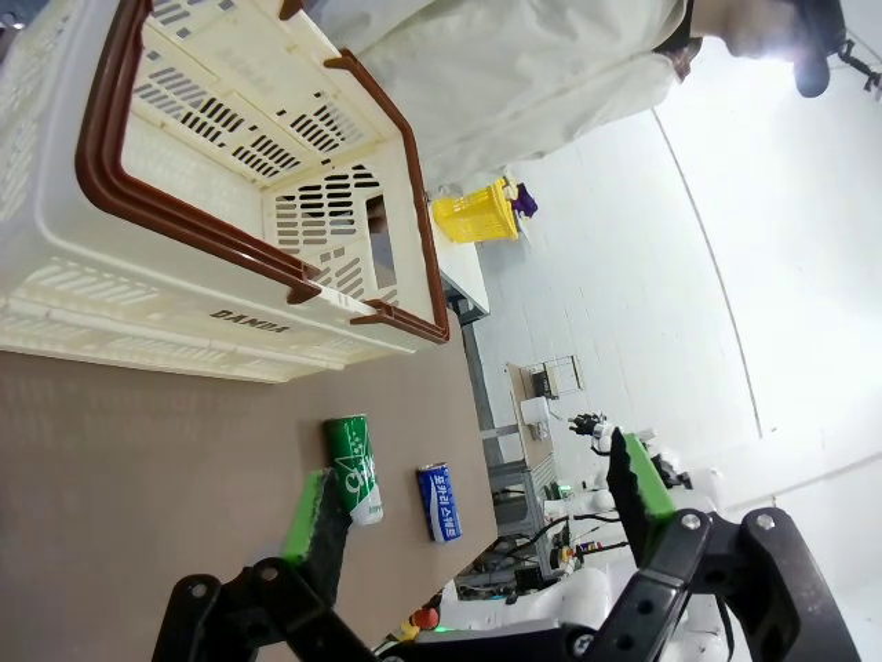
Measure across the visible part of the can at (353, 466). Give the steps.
Physical size ≈ 13.1 cm
Edges: (344, 418), (364, 524)
Size in the image = √((364 − 344)² + (524 − 418)²) = 108 px
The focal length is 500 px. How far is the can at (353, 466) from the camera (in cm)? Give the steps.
Depth = focal length × physical size / size in the image = 500 × 13.1 / 108 = 60.6 cm
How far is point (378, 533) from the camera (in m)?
0.652
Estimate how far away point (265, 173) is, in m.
0.542
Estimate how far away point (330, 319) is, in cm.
32.7
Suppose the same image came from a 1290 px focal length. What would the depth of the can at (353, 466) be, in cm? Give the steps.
Depth = focal length × physical size / size in the image = 1290 × 13.1 / 108 = 156.5 cm
